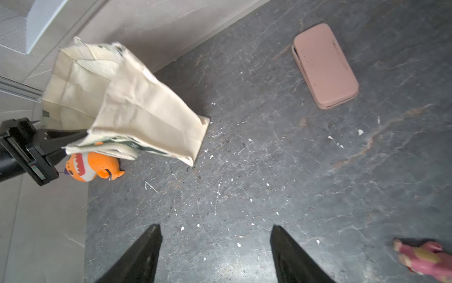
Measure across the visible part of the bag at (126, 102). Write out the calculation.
Physical span ≈ 32.2 cm
Edge pixels: (44, 92), (192, 111)
Span in pixels = √((192 - 44)² + (111 - 92)²) = 149 px
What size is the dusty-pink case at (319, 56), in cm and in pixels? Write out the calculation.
Physical span ≈ 17.1 cm
Edge pixels: (306, 30), (342, 103)
Span in pixels = √((342 - 306)² + (103 - 30)²) = 81 px
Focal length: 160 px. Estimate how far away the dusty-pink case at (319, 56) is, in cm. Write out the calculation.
Distance = focal length · physical span / span in pixels = 160 · 17.1 / 81 = 33.8 cm
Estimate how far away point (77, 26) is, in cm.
44.0
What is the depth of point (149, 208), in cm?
49.1
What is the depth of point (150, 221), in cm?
48.1
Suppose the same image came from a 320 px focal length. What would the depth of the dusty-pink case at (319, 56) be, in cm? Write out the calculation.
Distance = focal length · physical span / span in pixels = 320 · 17.1 / 81 = 67.6 cm
